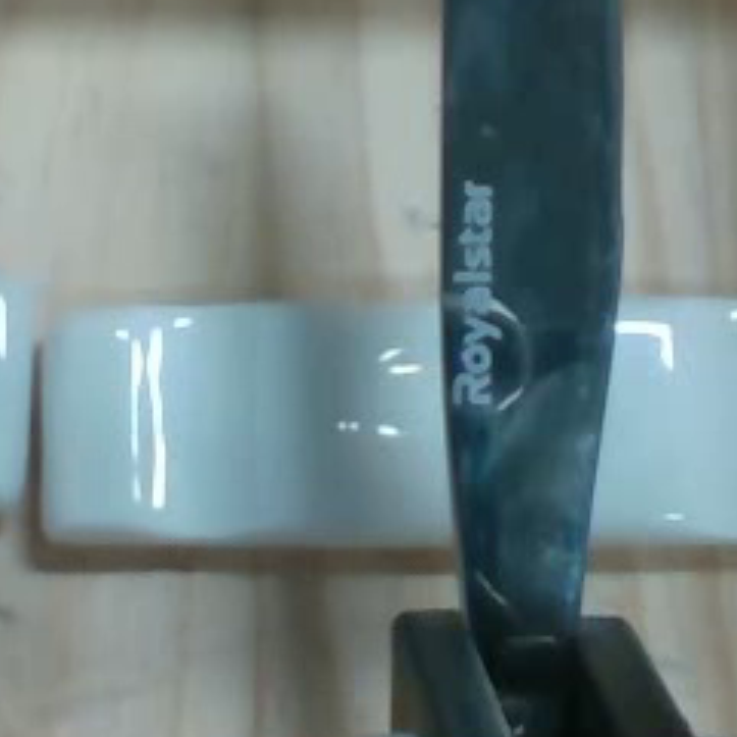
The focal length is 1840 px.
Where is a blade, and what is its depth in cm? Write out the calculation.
Position in the image: (530, 185)
Endpoints: (444, 157), (619, 157)
Apparent size = 619 - 444 = 175 px
Physical size: about 1.6 cm
Depth = focal length * physical size / apparent size = 1840 * 1.6 / 175 = 16.8 cm
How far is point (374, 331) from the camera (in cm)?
25.1
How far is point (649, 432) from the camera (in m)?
0.251
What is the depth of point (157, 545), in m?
0.253
